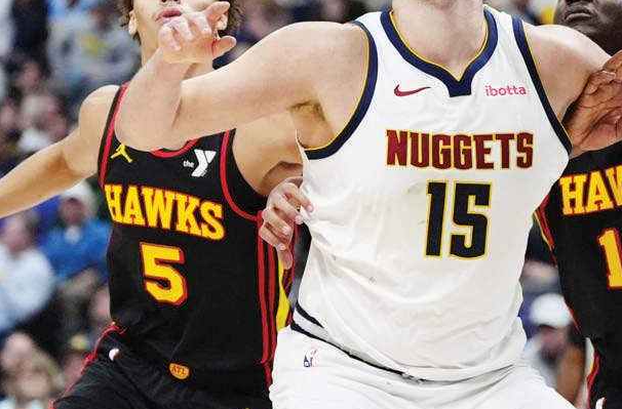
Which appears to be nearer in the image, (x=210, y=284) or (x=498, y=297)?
(x=498, y=297)

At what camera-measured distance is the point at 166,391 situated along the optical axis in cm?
650

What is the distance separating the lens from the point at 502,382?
5.44 metres

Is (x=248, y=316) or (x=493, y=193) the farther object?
(x=248, y=316)

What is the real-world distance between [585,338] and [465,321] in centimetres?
175

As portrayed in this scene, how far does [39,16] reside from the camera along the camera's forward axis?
1861 centimetres

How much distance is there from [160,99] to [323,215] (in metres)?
0.69

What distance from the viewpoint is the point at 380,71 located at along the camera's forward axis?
17.4ft

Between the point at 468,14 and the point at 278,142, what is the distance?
3.63ft

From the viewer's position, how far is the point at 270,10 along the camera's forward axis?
1653 cm

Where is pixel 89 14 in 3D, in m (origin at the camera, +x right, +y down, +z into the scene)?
(-2.38, -2.04, 18.04)

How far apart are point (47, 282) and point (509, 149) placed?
9.35 m

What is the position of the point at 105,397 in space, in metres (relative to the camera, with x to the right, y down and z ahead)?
(-0.79, 0.75, 6.51)

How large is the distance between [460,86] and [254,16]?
11.5 m

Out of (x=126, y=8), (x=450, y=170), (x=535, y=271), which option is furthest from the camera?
(x=535, y=271)

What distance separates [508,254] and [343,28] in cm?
91

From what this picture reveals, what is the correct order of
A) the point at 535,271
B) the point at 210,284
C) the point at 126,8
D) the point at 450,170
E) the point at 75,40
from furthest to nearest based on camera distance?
1. the point at 75,40
2. the point at 535,271
3. the point at 126,8
4. the point at 210,284
5. the point at 450,170

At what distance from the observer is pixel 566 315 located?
1116 centimetres

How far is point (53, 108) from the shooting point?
1622 centimetres

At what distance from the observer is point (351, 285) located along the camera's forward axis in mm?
5405

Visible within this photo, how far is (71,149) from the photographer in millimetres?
6845

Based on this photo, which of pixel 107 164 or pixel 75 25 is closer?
pixel 107 164

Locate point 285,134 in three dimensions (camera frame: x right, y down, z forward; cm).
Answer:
(-9, -26, 615)
